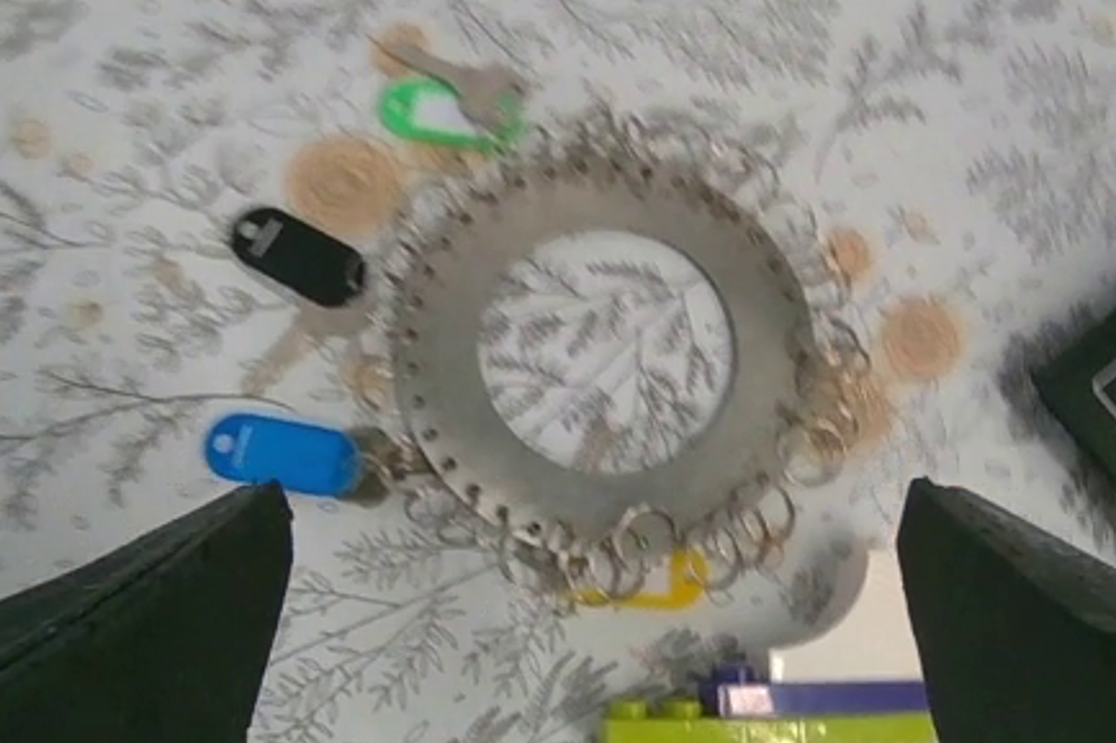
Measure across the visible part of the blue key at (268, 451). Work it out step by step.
Actual span: about 5.1 cm
Edge pixels: (206, 441), (363, 468)
Span in pixels = sqrt((363 - 206)^2 + (468 - 441)^2) = 159 px
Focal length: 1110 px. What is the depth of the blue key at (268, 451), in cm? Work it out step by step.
Depth = focal length * actual span / span in pixels = 1110 * 5.1 / 159 = 35.6 cm
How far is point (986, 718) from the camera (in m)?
0.116
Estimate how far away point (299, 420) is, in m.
0.356
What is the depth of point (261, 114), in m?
0.382
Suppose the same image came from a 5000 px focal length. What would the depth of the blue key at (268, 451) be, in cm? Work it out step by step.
Depth = focal length * actual span / span in pixels = 5000 * 5.1 / 159 = 160.4 cm
